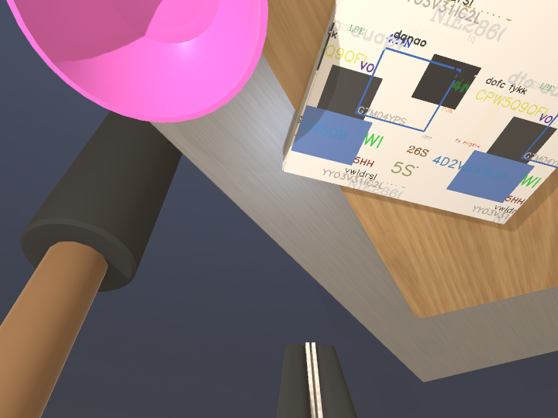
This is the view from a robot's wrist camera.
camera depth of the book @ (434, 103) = 8.7 in
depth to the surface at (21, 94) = 44.5 in
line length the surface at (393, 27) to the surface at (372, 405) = 106.5 in
